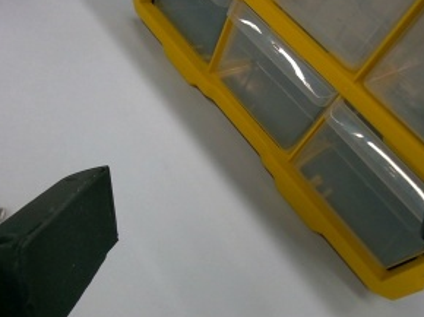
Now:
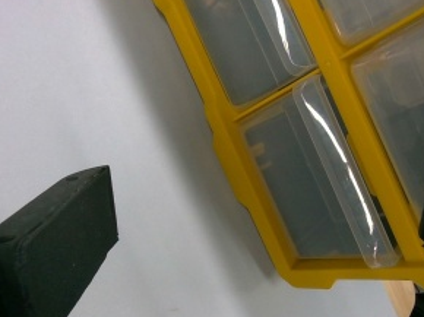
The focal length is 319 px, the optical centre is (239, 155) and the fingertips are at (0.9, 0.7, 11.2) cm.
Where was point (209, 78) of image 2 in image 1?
[259, 135]
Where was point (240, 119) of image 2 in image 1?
[292, 158]
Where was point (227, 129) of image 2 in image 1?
[284, 169]
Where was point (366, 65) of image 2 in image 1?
[376, 78]
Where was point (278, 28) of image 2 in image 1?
[298, 76]
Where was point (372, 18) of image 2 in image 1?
[368, 41]
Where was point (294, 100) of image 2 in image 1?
[330, 125]
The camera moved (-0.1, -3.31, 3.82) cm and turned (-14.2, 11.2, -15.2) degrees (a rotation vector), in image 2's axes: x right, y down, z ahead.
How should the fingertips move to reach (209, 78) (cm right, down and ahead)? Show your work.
Same point in image 1: (259, 135)
Lens distortion: small
Corrected for the turn = (259, 135) rotated by (14.2, -11.2, 15.2) degrees = (212, 51)
Disparity in y = 51 - 78 = -27 px
Pixels from centre = 51 - 155 = -104 px
Depth = (focal length · move down - pixels from centre · move ahead) / disparity = (319 · (-3.31) - (-104) · 3.82) / (-27) = (-1055.89 - (-397.28)) / (-27) = -658.61 / (-27) = 24.4 cm
Right of the camera = (x - centre x) · depth / focal length = (209 - 239) · 24.4 / 319 = -2.3 cm
Down from the camera = (y - centre y) · depth / focal length = (78 - 155) · 24.4 / 319 = -5.9 cm
From the fingertips = (right, down, depth) - fingertips = (-2.3, -5.9, 24.4) - (0.9, 0.7, 11.2) = (-3.2, -6.6, 13.2) cm
If I closed now, would that point be between the fingertips? no
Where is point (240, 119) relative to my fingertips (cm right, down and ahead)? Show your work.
Same point in image 1: (292, 158)
Lens distortion: small
Corrected for the turn = (292, 158) rotated by (14.2, -11.2, 15.2) degrees = (238, 84)
Disparity in y = 84 - 119 = -35 px
Pixels from centre = 84 - 155 = -71 px
Depth = (focal length · move down - pixels from centre · move ahead) / disparity = (319 · (-3.31) - (-71) · 3.82) / (-35) = (-1055.89 - (-271.22)) / (-35) = -784.67 / (-35) = 22.4 cm
Right of the camera = (x - centre x) · depth / focal length = (240 - 239) · 22.4 / 319 = 0.1 cm
Down from the camera = (y - centre y) · depth / focal length = (119 - 155) · 22.4 / 319 = -2.5 cm
From the fingertips = (right, down, depth) - fingertips = (0.1, -2.5, 22.4) - (0.9, 0.7, 11.2) = (-0.8, -3.2, 11.2) cm
If I closed now, would that point be between the fingertips? no
